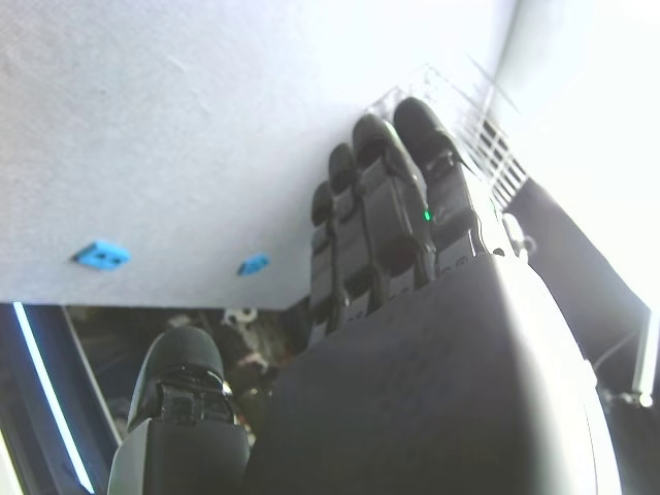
The distance from the camera to the surface at [53, 416] is 48 centimeters.
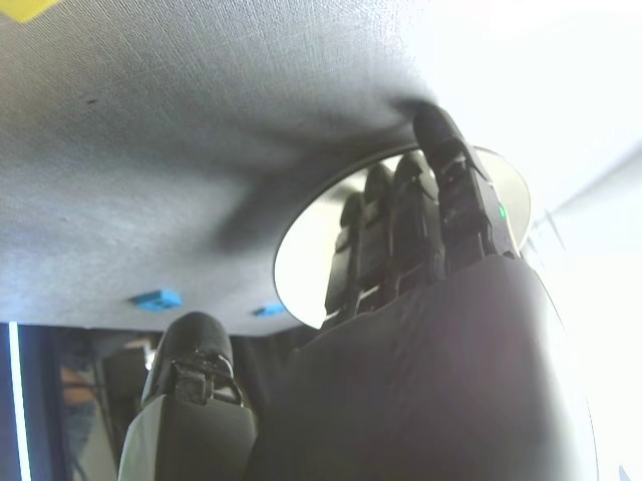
The distance from the camera to the surface at [289, 90] is 12 centimeters.
